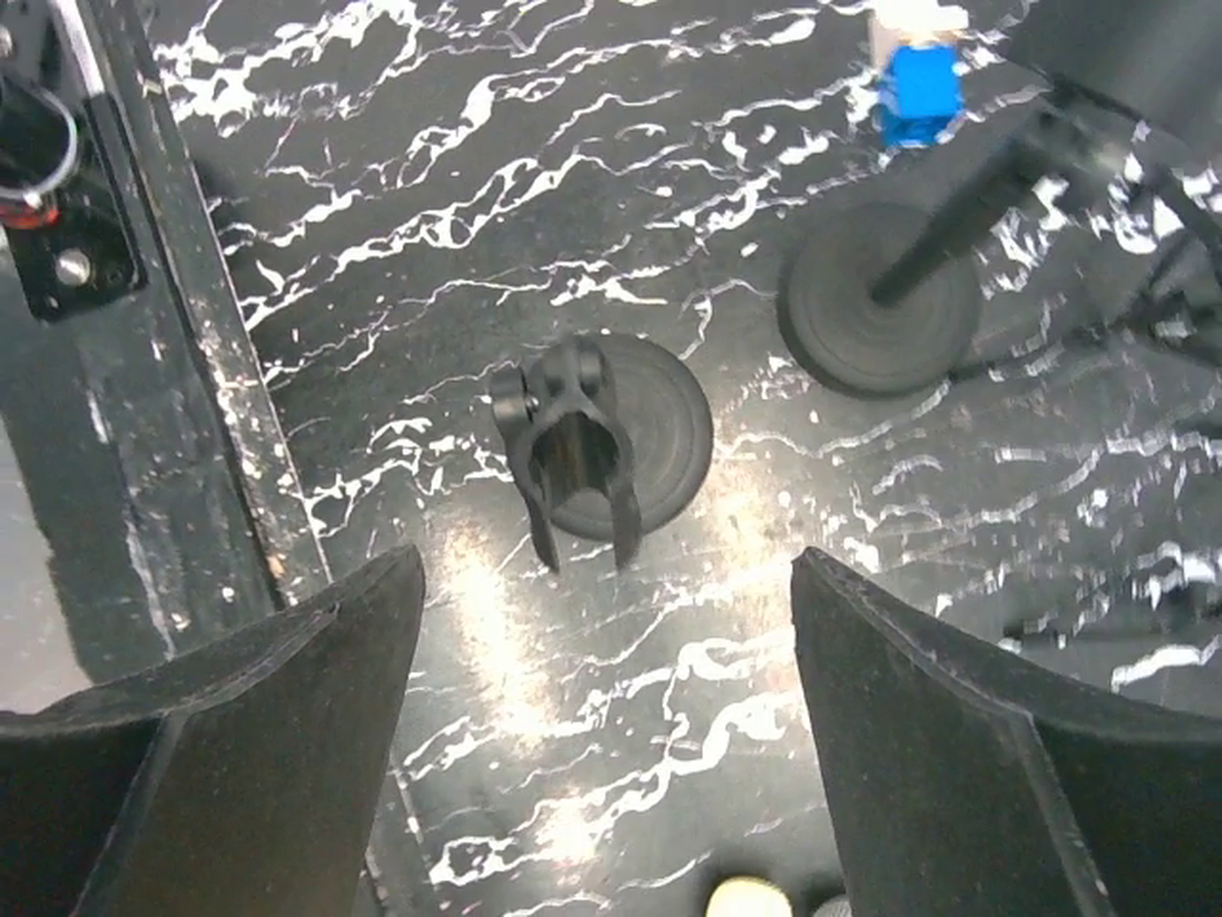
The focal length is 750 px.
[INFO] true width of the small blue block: 41 millimeters
